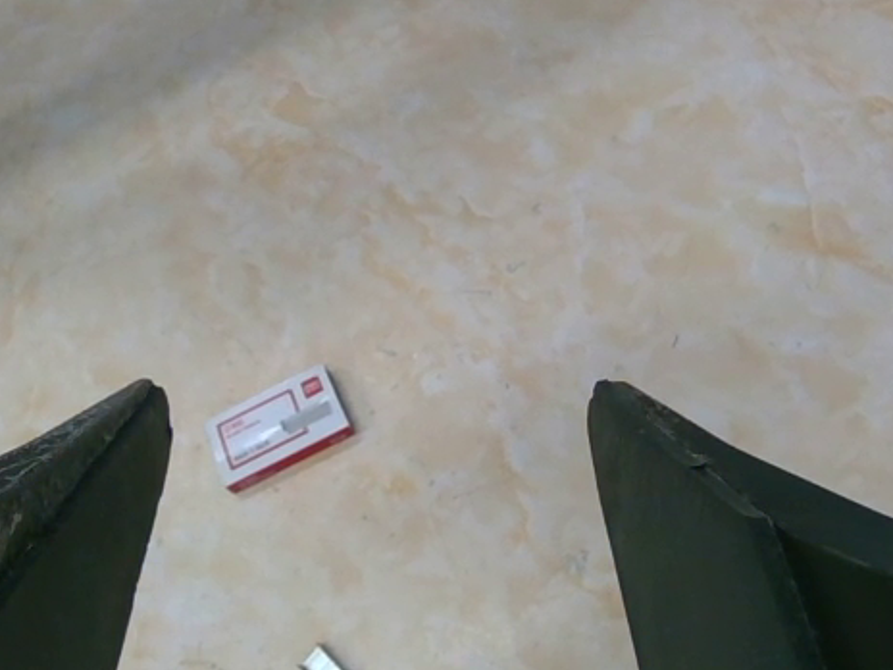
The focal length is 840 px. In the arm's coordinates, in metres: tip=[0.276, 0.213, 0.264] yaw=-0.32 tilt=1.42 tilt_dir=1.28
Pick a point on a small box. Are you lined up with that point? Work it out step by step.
Small box: at (287, 424)
Where the gripper would land if lowered straight down: (494, 630)
Offset right in the image ~ -0.097 m
Offset up in the image ~ 0.098 m
Image right, in the arm's axes = (cos(yaw), sin(yaw)) = (cos(-0.32), sin(-0.32)) = (0.949, -0.315)
Image up, in the arm's axes = (-sin(yaw), cos(yaw)) = (0.315, 0.949)
Move = offset right * image right + offset up * image up = -0.097 * (0.949, -0.315) + 0.098 * (0.315, 0.949) = (-0.061, 0.124) m
Goal = tip + move = (0.276, 0.213) + (-0.061, 0.124) = (0.215, 0.337) m
Length of the move = sqrt((-0.061)**2 + 0.124**2) = 0.138 m
Lined up (within 0.02 m)? 0.138 >= 0.02, so no
